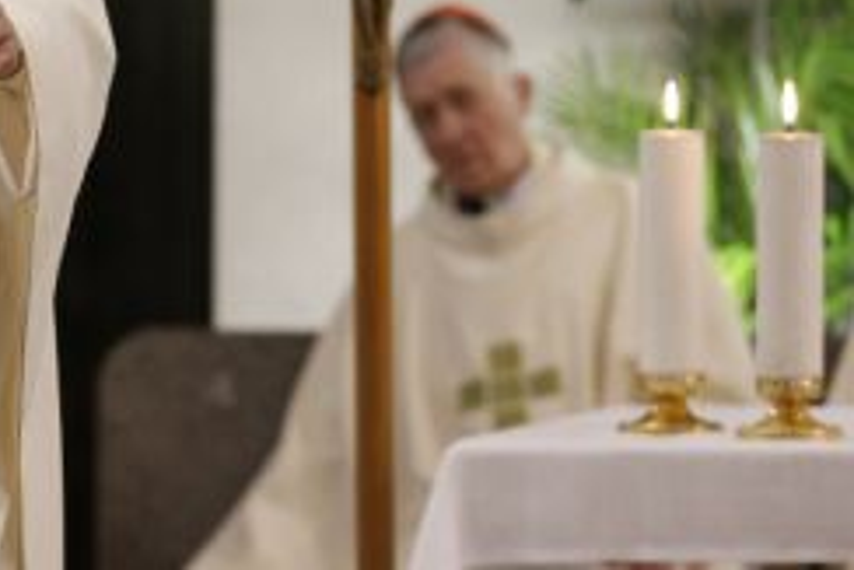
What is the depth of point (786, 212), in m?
9.89
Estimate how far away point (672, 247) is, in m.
10.02
